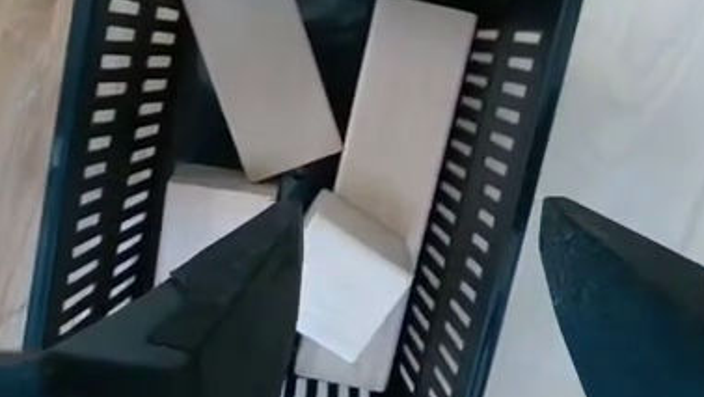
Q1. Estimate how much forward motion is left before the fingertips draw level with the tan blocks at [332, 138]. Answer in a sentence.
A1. Ignoring sideways offset, the tan blocks at [332, 138] is ahead of the fingertips along the gripper's axis by 7.0 cm.

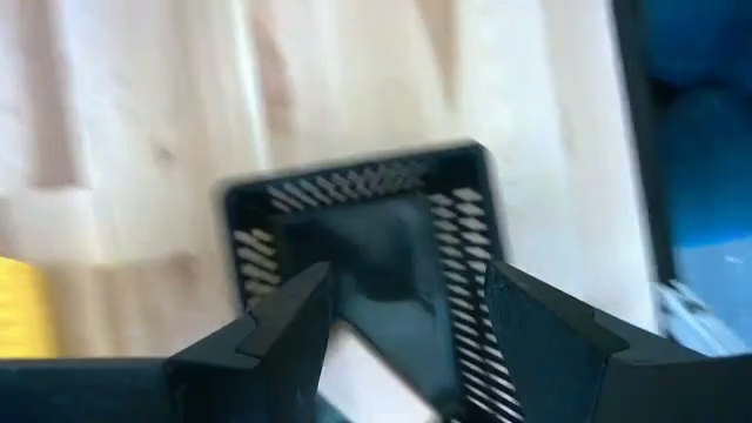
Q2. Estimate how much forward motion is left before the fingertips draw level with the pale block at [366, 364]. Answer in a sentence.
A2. Ignoring sideways offset, the pale block at [366, 364] is ahead of the fingertips along the gripper's axis by 4.5 cm.

